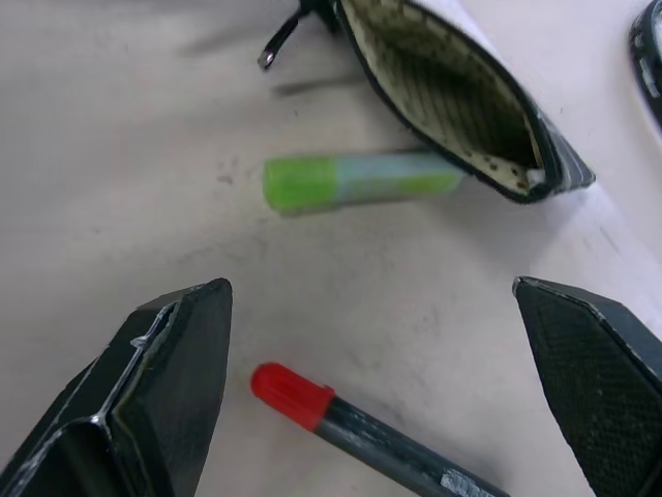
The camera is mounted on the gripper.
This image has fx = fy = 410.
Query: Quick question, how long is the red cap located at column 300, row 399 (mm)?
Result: 29 millimeters
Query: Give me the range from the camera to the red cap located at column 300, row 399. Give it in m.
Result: 0.143 meters
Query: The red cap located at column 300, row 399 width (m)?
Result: 0.014 meters
